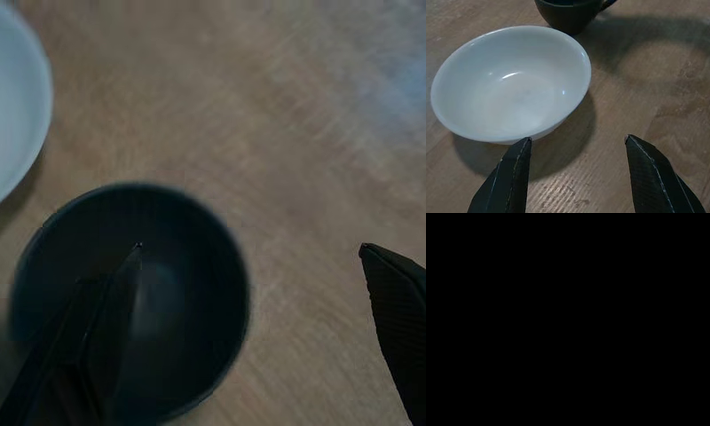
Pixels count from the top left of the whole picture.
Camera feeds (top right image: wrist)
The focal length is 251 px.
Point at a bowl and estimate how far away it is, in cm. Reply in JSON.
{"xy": [511, 84], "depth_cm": 28.5}
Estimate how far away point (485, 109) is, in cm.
26.7
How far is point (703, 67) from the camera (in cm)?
29.4
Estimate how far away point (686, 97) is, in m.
0.270
